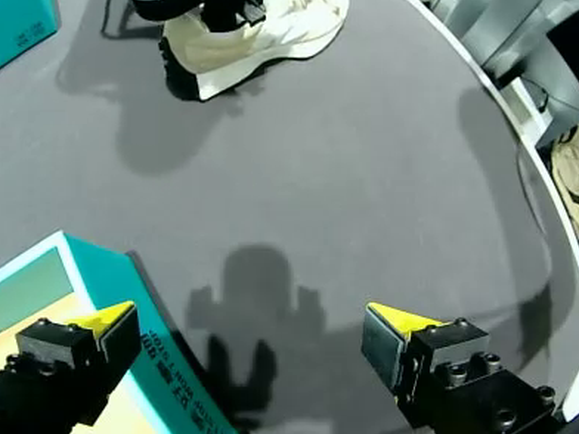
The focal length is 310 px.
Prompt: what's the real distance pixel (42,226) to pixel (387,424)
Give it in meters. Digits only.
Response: 0.465

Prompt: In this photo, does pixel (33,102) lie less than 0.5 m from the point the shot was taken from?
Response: Yes.

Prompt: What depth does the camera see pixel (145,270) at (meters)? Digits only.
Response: 0.294

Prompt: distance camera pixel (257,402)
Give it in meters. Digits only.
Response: 0.283

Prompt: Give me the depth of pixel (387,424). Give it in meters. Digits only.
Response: 0.298

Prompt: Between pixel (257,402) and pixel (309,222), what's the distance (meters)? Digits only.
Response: 0.202

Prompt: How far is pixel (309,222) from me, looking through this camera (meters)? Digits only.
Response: 0.336

